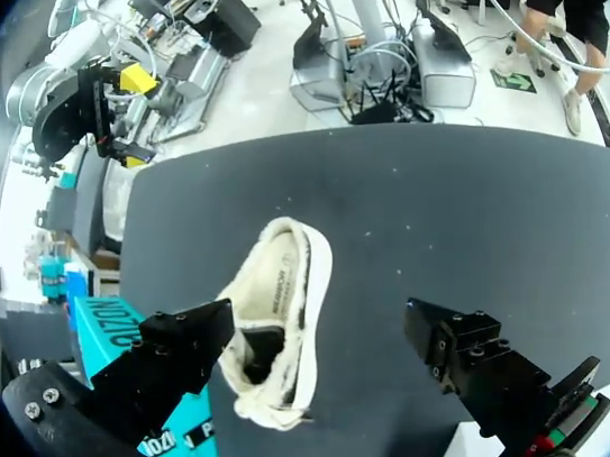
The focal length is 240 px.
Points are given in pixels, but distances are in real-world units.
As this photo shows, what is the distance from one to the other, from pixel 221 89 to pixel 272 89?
0.581 meters

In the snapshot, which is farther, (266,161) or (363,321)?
(266,161)

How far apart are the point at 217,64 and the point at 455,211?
84.41 inches

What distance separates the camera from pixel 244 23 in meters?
1.468

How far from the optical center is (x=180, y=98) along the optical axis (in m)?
1.761

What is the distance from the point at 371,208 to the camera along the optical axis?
25.5cm

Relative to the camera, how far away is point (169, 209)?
42.5 centimetres

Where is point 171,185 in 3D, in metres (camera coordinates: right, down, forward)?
(-0.281, -0.087, 0.436)

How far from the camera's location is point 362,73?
83.2 cm

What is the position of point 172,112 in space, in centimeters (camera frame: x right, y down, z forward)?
(-125.0, -105.7, 176.9)

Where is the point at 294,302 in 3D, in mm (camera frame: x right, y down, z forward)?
(-9, 65, 203)

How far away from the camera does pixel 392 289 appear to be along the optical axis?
0.232m

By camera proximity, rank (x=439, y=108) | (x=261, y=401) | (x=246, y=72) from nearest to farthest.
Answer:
(x=261, y=401) < (x=439, y=108) < (x=246, y=72)

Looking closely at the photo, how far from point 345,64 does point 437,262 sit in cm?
86.5

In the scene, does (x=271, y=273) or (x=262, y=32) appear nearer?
(x=271, y=273)

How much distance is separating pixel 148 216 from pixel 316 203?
41.8 centimetres

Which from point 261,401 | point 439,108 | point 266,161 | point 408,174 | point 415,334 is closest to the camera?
point 415,334

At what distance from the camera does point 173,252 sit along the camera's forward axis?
39.8 cm

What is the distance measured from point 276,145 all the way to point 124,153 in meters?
0.213

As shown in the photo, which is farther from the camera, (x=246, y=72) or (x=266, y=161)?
(x=246, y=72)

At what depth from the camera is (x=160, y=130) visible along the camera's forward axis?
186.6 cm

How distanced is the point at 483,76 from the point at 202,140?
1914 millimetres

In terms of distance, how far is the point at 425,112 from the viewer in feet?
2.758
